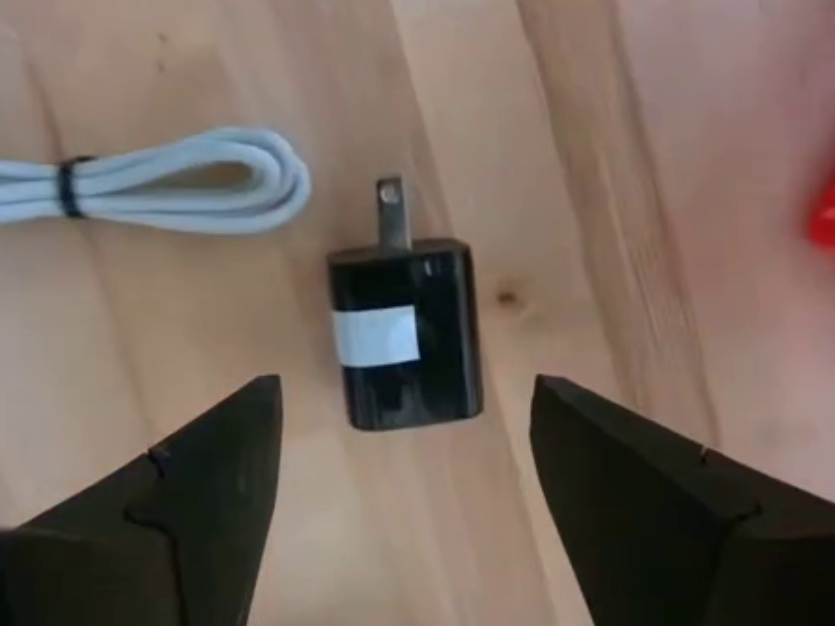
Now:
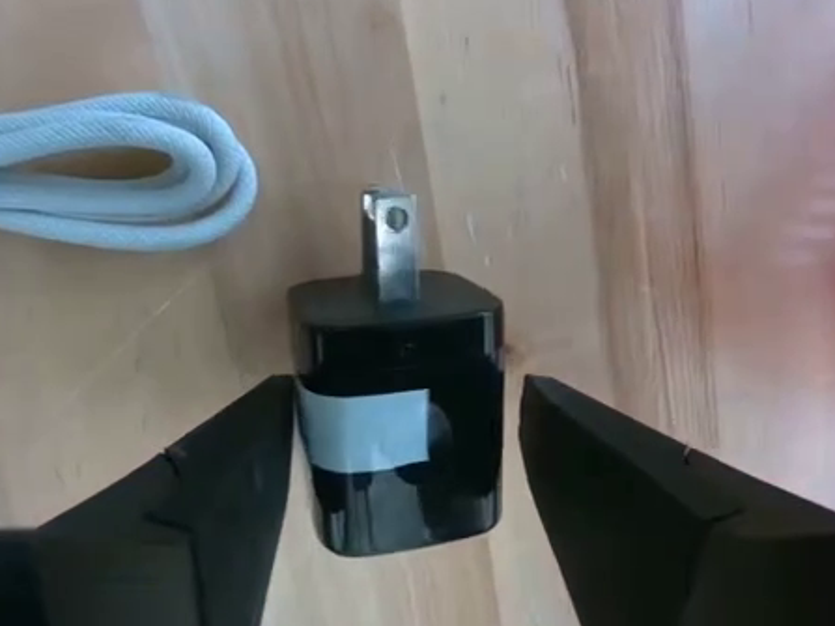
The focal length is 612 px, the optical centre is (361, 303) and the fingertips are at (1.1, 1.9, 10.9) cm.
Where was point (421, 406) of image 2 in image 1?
[410, 318]
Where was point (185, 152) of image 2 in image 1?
[260, 164]
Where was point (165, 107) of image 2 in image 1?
[245, 135]
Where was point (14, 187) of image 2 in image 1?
[154, 197]
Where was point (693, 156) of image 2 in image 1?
[647, 136]
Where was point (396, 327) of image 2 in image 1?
[390, 260]
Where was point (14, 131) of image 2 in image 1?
[152, 159]
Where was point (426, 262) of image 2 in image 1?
[439, 232]
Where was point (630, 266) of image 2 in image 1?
[606, 226]
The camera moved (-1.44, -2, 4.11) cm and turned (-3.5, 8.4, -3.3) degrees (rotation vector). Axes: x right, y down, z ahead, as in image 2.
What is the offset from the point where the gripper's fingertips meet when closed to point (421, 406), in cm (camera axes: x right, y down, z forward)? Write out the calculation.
Same point in image 1: (410, 318)
Lens distortion: small
Corrected for the turn = (410, 318) rotated by (3.5, -8.4, 3.3) degrees = (320, 281)
Parallax in y = 281 - 406 = -125 px
Pixels from centre = 281 - 303 = -22 px
Depth = (focal length * move down - pixels from centre * move ahead) / parallax = (612 * (-2) - (-22) * 4.11) / (-125) = (-1224 - (-90.42)) / (-125) = -1133.58 / (-125) = 9.1 cm
Right of the camera = (x - centre x) * depth / focal length = (421 - 361) * 9.1 / 612 = 0.9 cm
Down from the camera = (y - centre y) * depth / focal length = (406 - 303) * 9.1 / 612 = 1.5 cm
From the fingertips = (right, down, depth) - fingertips = (0.9, 1.5, 9.1) - (1.1, 1.9, 10.9) = (-0.2, -0.4, -1.8) cm
Between the fingers? yes
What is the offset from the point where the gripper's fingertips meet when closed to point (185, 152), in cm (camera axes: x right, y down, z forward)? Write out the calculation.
Same point in image 1: (260, 164)
Lens distortion: small
Corrected for the turn = (260, 164) rotated by (3.5, -8.4, 3.3) degrees = (172, 110)
Parallax in y = 110 - 152 = -42 px
Pixels from centre = 110 - 303 = -193 px
Depth = (focal length * move down - pixels from centre * move ahead) / parallax = (612 * (-2) - (-193) * 4.11) / (-42) = (-1224 - (-793.23)) / (-42) = -430.77 / (-42) = 10.3 cm
Right of the camera = (x - centre x) * depth / focal length = (185 - 361) * 10.3 / 612 = -3.0 cm
Down from the camera = (y - centre y) * depth / focal length = (152 - 303) * 10.3 / 612 = -2.5 cm
From the fingertips = (right, down, depth) - fingertips = (-3.0, -2.5, 10.3) - (1.1, 1.9, 10.9) = (-4.1, -4.4, -0.6) cm
Between the fingers? no
